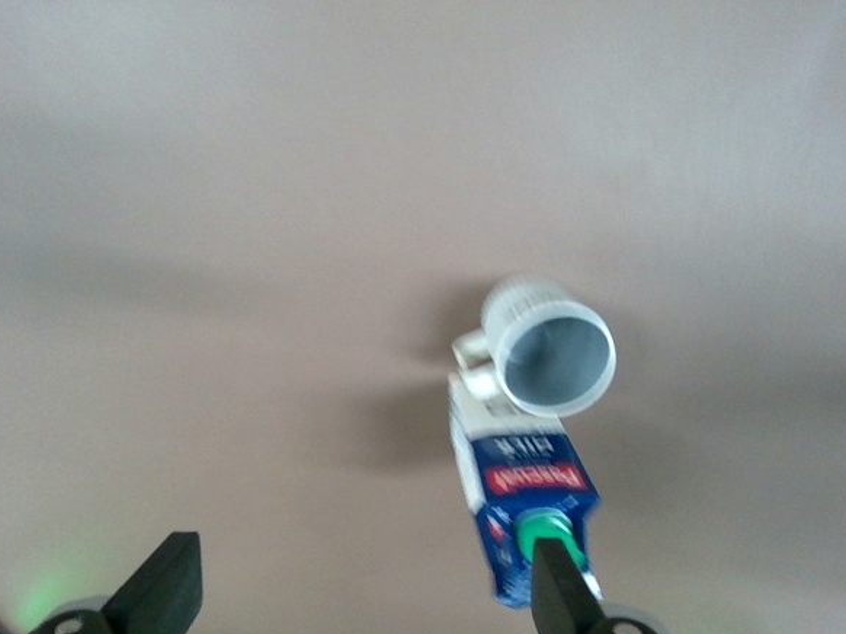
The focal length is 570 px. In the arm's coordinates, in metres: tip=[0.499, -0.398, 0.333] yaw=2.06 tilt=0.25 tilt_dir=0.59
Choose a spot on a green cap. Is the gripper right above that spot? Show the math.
Green cap: pixel (535, 524)
Going straight down, the gripper lands at: (379, 297)
Offset right in the image: about 0.091 m
Offset up in the image: about -0.093 m
Image right, in the arm's axes = (cos(yaw), sin(yaw)) = (cos(2.06), sin(2.06)) = (-0.470, 0.883)
Image up, in the arm's axes = (-sin(yaw), cos(yaw)) = (-0.883, -0.470)
Move = offset right * image right + offset up * image up = 0.091 * (-0.470, 0.883) + (-0.093) * (-0.883, -0.470) = (0.039, 0.124) m
New position = tip + move = (0.499, -0.398) + (0.039, 0.124) = (0.538, -0.274) m
Distance to move = sqrt(0.039^2 + 0.124^2) = 0.130 m
Lined up (within 0.02 m)? 0.130 >= 0.02, so no
